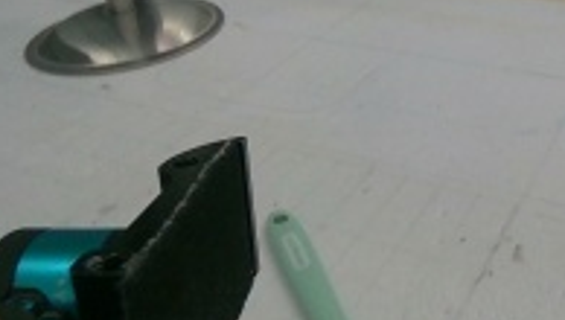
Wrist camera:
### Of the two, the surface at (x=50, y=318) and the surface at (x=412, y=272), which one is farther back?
I think the surface at (x=412, y=272).

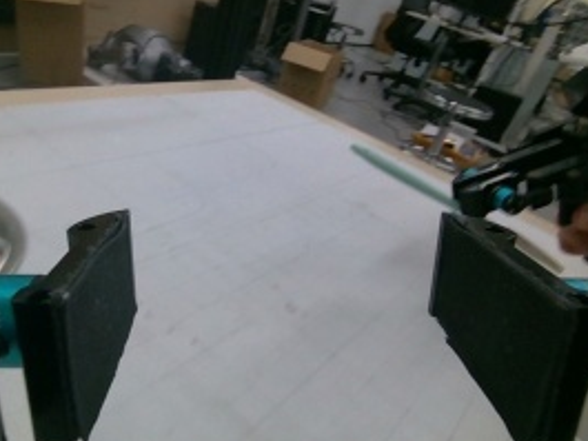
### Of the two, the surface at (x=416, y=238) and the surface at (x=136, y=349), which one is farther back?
I think the surface at (x=416, y=238).

